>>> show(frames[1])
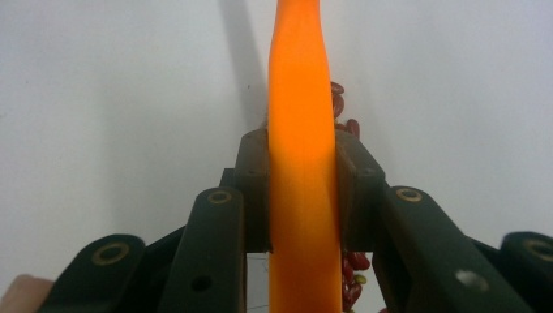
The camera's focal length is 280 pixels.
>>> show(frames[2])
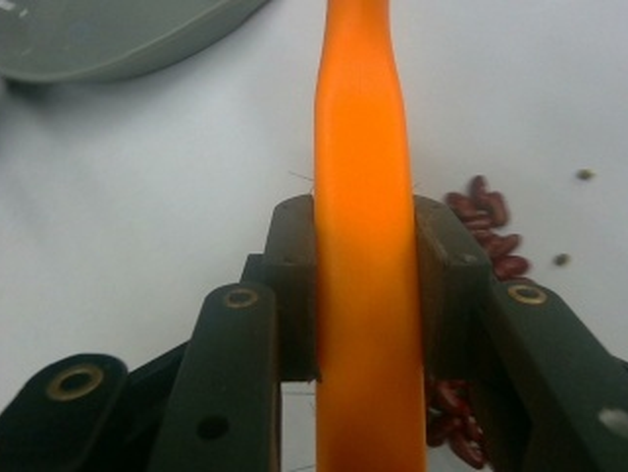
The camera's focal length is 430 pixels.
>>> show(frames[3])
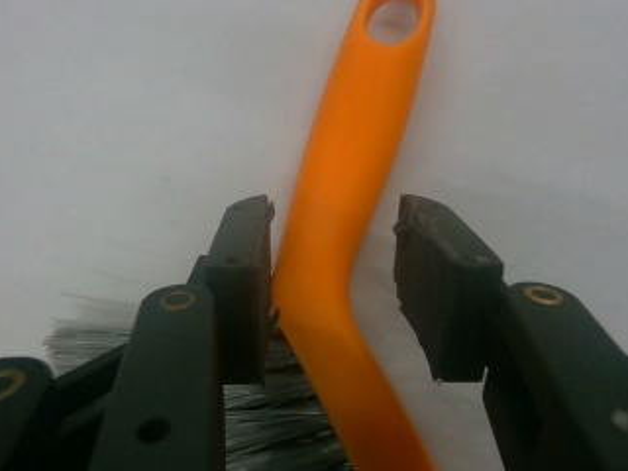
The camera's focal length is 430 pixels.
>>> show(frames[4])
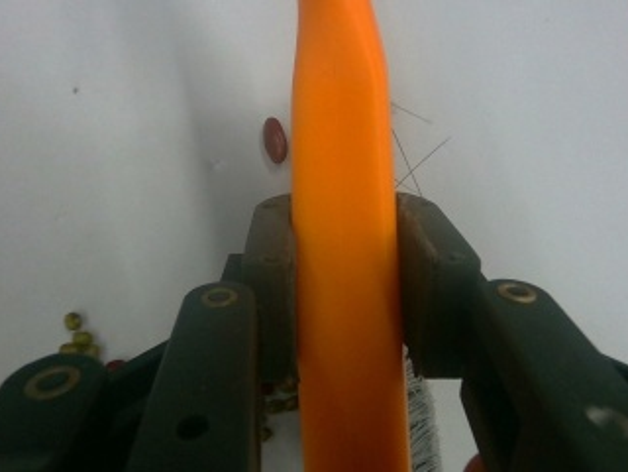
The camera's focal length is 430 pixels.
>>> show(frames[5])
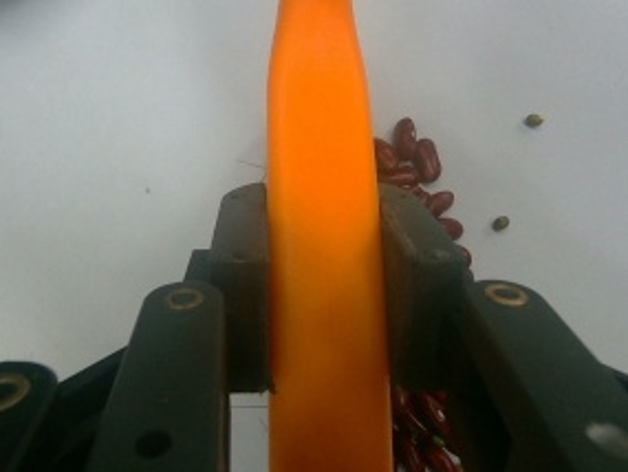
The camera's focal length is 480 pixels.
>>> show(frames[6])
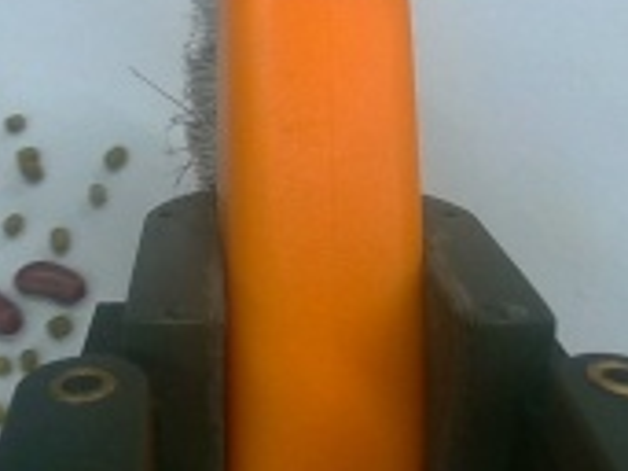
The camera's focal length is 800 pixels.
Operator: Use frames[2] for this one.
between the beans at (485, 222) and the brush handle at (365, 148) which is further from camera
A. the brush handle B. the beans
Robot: B
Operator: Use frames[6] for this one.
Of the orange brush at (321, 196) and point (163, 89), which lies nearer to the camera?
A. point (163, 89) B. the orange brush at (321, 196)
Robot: B
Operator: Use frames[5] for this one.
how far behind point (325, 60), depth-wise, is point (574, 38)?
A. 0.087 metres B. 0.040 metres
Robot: A
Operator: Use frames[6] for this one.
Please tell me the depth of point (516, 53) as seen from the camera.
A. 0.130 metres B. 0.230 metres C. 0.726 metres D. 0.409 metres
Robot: B
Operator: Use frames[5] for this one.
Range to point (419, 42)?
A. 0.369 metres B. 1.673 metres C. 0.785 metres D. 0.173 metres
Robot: D
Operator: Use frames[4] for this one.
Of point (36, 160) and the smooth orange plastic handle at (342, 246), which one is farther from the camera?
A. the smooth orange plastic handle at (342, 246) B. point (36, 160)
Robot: B
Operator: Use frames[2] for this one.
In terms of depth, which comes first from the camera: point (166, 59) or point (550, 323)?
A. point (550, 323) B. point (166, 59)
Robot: A
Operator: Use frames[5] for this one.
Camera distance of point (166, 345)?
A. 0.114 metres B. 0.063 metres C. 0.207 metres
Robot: B
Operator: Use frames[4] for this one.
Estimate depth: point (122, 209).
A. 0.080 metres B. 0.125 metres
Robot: B
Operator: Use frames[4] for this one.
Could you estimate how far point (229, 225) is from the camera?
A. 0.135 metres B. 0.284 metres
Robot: A
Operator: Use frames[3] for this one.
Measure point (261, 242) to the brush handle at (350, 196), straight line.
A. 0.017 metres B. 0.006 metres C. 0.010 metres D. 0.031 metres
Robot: D
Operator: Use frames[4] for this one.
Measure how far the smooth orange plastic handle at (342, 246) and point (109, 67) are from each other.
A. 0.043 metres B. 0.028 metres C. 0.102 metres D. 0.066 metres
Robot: C
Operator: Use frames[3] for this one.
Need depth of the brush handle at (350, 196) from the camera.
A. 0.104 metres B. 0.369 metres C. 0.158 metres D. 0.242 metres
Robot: A
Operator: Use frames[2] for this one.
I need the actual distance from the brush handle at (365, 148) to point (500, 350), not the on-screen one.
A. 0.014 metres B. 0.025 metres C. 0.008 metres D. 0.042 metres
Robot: D
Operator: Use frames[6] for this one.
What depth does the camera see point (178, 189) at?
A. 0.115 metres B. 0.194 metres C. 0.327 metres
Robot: B
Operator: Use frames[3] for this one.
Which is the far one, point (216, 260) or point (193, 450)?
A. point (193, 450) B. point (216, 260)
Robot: B
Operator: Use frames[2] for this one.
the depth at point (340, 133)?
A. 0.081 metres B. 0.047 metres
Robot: A
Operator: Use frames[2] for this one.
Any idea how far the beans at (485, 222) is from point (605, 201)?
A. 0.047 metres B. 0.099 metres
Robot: A
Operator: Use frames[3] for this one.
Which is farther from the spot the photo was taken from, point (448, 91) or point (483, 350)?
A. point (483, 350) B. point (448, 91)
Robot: B
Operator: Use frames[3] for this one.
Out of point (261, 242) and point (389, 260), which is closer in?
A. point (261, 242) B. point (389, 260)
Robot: A
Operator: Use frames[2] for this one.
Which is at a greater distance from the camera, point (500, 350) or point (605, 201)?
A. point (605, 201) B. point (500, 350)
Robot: A
